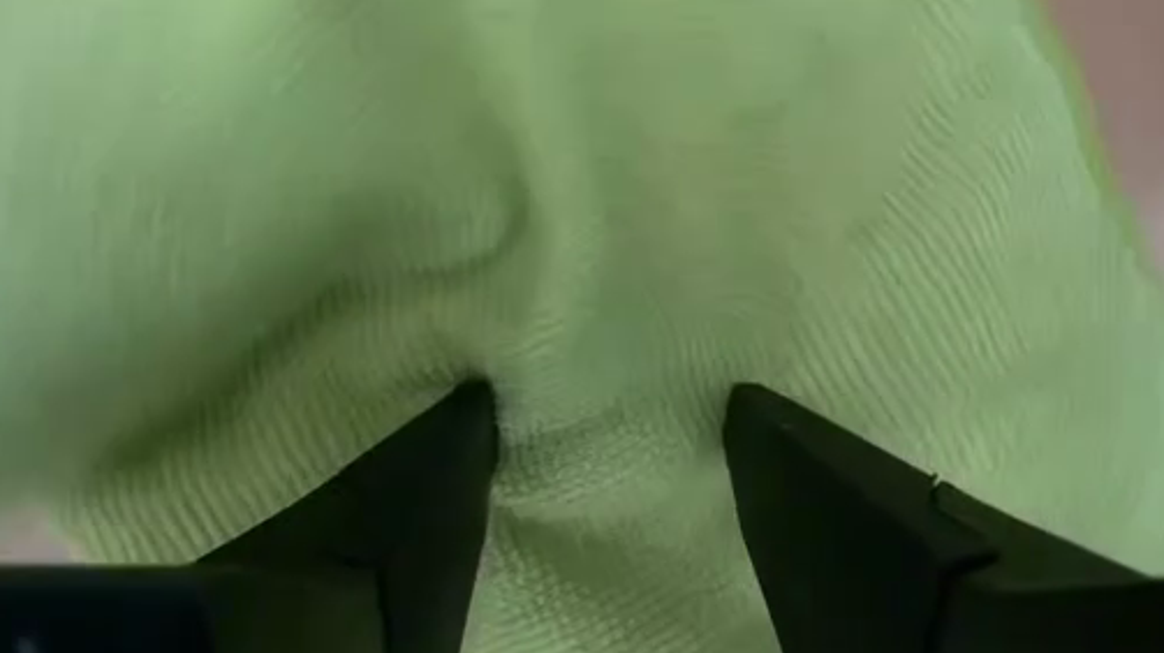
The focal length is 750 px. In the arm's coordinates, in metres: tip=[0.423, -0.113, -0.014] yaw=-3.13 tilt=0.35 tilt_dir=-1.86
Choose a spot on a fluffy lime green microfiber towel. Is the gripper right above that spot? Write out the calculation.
Fluffy lime green microfiber towel: at (276, 151)
Going straight down, the gripper lands at: (605, 433)
Error right in the picture ≈ -0.044 m
Error up in the picture ≈ 0.039 m
Picture right, in the arm's axes = (cos(yaw), sin(yaw)) = (cos(-3.13), sin(-3.13)) = (-1.000, -0.012)
Picture up, in the arm's axes = (-sin(yaw), cos(yaw)) = (0.012, -1.000)
Move = error right × picture right + error up × picture up = -0.044 × (-1.000, -0.012) + 0.039 × (0.012, -1.000) = (0.044, -0.038) m
New position = tip + move = (0.423, -0.113) + (0.044, -0.038) = (0.467, -0.151) m
Distance to move = √(0.044² + (-0.038)²) = 0.058 m
Lined up (within 0.02 m)? 0.058 ≥ 0.02, so no
